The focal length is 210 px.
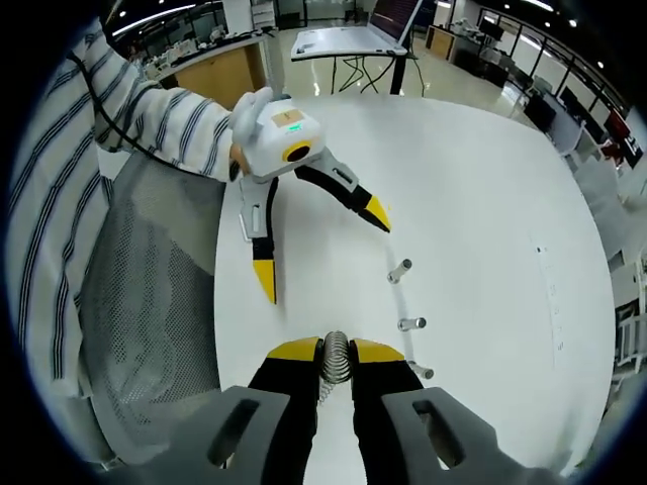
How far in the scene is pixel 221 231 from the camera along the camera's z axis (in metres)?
0.302

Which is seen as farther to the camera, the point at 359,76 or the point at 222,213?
the point at 359,76

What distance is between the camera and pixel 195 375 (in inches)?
8.74

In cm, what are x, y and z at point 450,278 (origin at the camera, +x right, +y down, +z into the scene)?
(16.8, 4.5, 26.9)

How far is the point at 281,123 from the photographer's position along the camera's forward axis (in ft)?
0.480

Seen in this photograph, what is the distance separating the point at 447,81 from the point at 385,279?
3440mm

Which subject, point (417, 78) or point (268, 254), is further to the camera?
point (417, 78)

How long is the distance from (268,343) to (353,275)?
5.48 inches

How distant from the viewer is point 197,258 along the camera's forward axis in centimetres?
28.9

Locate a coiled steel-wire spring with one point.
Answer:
[336, 369]

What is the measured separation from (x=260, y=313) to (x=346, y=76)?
3.237ft

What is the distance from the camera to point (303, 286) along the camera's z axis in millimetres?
269

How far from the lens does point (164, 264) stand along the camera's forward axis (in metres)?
0.238

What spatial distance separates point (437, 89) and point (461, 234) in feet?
9.015

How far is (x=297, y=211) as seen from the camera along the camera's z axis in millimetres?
313

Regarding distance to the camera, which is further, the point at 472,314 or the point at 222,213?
the point at 222,213

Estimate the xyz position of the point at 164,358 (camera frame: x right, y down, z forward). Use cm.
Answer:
(-22.6, 15.1, 19.3)

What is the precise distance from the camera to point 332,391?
0.217 metres
